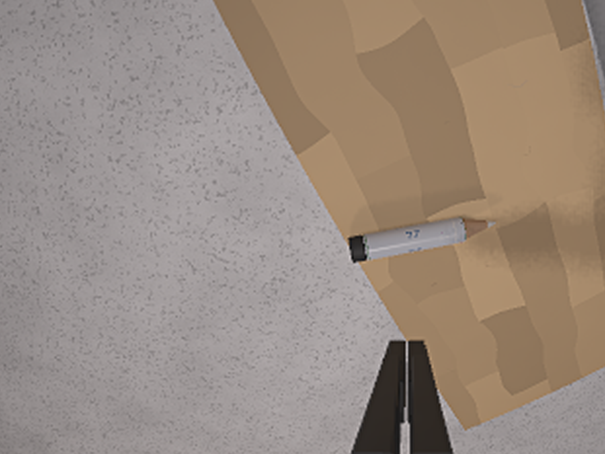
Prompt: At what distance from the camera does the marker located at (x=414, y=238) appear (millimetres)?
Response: 344 millimeters

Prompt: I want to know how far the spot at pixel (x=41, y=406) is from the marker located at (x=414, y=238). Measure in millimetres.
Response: 394 millimeters

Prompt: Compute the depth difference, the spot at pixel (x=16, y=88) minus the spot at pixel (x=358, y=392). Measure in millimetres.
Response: -168 millimeters

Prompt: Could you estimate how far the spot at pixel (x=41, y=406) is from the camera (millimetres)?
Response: 463 millimeters

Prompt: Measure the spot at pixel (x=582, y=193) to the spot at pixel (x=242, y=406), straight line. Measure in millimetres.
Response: 342 millimeters

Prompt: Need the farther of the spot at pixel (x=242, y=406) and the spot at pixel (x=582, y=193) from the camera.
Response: the spot at pixel (x=242, y=406)

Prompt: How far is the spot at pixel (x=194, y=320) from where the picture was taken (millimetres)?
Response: 401 millimeters

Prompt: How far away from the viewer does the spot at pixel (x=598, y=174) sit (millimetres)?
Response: 338 millimeters

